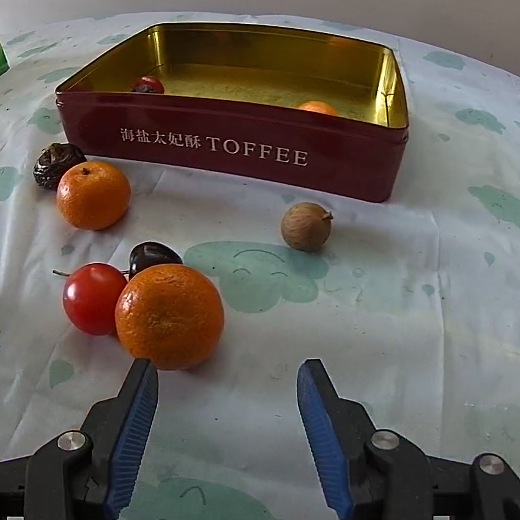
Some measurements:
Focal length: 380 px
Toward which side of the frame must the small brown fruit seen at (305, 229) be moved to get to the orange seen at (169, 314)? Say left or right. Left
Using the wrist camera's axes, express the position of the small brown fruit seen at (305, 229) relative to the red tomato seen at (91, 292) as left/right, up/down and forward/back distances. A rough figure will do. Right: 9 cm; up: 3 cm; forward: 3 cm
Estimate the width of the small brown fruit seen at (305, 229): is it below 1.2 cm? (yes/no) No
